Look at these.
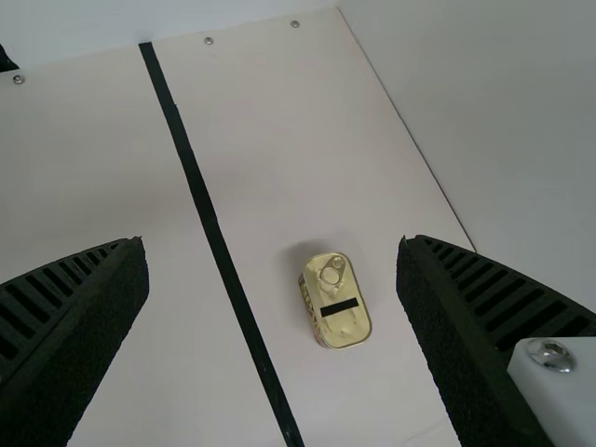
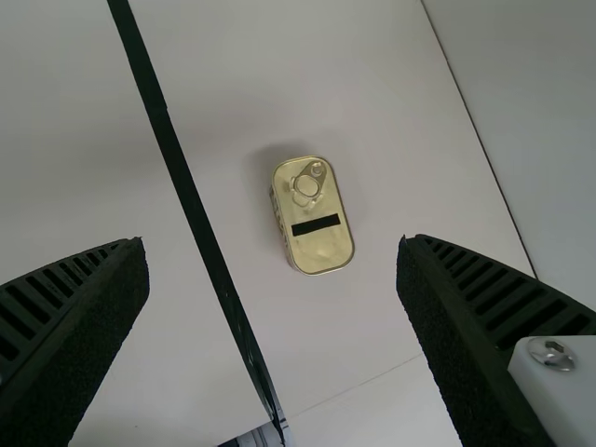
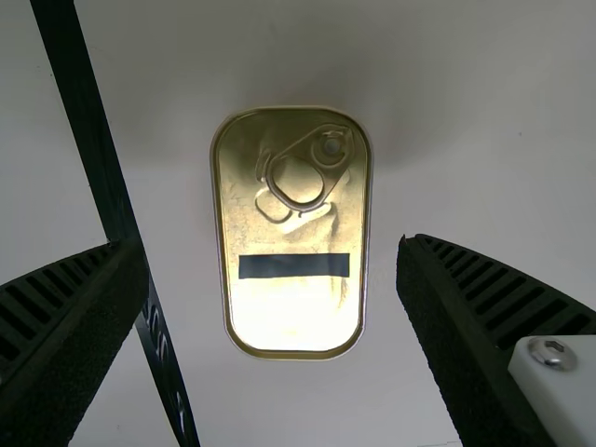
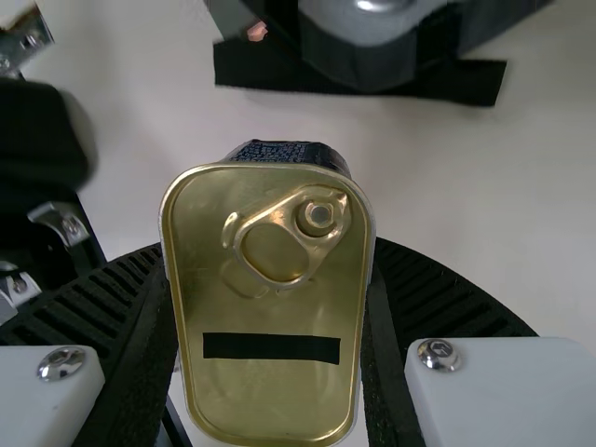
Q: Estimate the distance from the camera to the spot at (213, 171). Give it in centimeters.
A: 8.8 centimetres
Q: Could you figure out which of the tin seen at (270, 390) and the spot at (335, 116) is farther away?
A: the spot at (335, 116)
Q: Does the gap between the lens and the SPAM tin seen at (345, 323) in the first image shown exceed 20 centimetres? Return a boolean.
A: true
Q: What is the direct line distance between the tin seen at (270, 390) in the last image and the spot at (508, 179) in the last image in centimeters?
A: 19.8 centimetres
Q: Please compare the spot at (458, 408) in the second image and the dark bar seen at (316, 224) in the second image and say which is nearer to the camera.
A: the spot at (458, 408) in the second image
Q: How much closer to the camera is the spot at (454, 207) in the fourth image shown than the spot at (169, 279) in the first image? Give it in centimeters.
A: 18.7 centimetres
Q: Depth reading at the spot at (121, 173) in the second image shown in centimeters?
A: 33.6 centimetres
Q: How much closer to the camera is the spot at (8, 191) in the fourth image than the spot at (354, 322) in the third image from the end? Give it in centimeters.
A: 9.9 centimetres
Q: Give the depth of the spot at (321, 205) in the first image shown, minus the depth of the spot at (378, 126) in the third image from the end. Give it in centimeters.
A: 9.4 centimetres
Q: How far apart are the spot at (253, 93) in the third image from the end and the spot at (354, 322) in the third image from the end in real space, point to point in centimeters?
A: 24.8 centimetres
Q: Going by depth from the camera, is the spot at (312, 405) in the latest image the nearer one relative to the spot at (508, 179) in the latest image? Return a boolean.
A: true
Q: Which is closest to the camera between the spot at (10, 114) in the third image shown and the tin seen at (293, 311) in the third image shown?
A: the tin seen at (293, 311) in the third image shown
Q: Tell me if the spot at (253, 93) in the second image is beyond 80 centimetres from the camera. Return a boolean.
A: false
